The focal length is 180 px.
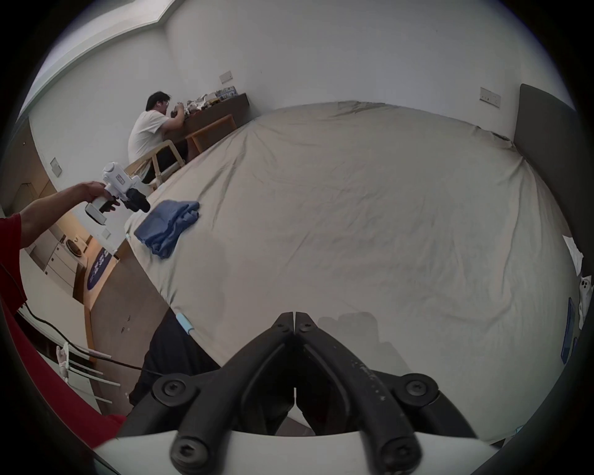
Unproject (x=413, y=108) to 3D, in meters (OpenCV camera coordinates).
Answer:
(0.773, -0.860, 0.783)

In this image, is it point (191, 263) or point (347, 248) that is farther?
point (191, 263)

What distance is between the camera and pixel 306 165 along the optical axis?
1.529ft

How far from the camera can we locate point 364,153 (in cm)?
45.4

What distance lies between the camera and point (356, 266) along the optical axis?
0.821ft

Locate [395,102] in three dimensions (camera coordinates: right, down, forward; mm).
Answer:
(671, -926, 840)

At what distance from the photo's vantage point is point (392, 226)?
0.28 metres

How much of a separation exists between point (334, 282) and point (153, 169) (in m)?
1.64

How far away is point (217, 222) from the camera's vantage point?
0.39 m

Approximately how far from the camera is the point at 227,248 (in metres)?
0.33

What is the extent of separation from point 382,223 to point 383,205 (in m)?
0.05

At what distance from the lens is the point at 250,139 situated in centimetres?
77.1

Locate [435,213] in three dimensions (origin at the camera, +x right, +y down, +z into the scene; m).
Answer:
(0.271, -0.048, 0.272)

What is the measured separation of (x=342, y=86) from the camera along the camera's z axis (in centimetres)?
92.1

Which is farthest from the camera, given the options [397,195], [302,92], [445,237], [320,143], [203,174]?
[302,92]

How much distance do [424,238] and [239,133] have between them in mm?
1119

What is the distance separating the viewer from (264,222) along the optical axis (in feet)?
1.16

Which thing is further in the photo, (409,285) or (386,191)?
(386,191)

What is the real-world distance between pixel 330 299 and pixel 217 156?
2.648 feet

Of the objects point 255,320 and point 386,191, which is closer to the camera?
point 255,320

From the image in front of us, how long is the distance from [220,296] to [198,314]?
0.05 metres

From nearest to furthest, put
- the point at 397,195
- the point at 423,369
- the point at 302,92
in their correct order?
the point at 423,369
the point at 397,195
the point at 302,92

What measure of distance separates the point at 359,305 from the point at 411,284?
83mm
